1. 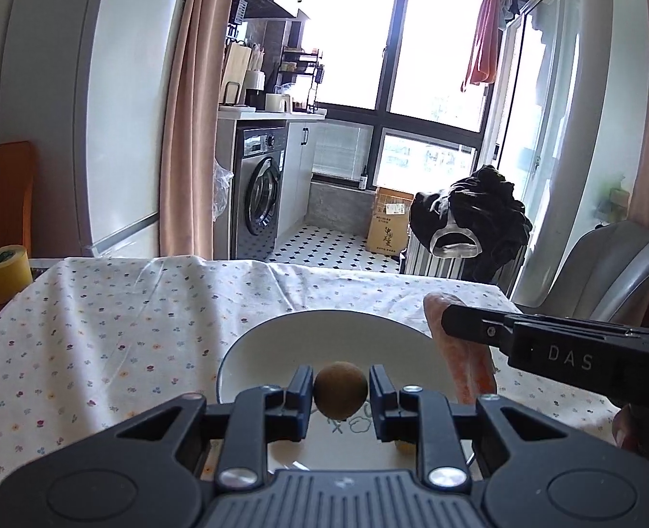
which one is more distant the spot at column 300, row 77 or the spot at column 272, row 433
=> the spot at column 300, row 77
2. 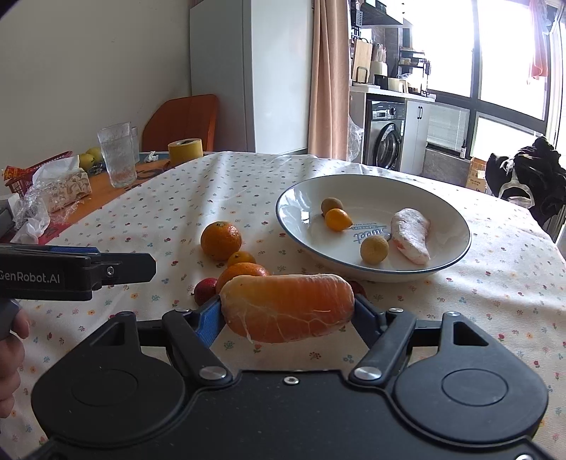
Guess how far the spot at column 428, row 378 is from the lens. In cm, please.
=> 4.8 centimeters
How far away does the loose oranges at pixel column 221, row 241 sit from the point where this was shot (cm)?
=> 23.9 centimeters
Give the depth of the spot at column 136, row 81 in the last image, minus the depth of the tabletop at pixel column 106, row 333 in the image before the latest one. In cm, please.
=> 66.2 centimeters
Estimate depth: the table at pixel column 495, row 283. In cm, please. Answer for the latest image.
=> 20.5 centimeters
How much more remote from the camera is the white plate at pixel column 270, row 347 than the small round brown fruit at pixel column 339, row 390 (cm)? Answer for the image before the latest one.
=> 17.2 centimeters
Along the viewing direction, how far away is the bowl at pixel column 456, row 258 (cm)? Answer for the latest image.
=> 18.1 centimeters
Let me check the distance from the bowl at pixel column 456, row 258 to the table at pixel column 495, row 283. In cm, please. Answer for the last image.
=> 8.4 centimeters
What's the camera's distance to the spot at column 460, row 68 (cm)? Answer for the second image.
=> 185.7 centimeters
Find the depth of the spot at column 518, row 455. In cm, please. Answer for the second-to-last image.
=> 5.7 centimeters
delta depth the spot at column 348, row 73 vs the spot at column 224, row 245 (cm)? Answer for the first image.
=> 92.3 centimeters
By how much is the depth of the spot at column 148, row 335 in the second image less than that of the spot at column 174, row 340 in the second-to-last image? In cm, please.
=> 24.8 centimeters
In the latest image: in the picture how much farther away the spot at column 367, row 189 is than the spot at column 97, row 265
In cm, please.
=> 22.7 centimeters
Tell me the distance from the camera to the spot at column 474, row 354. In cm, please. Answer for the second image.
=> 5.3 centimeters
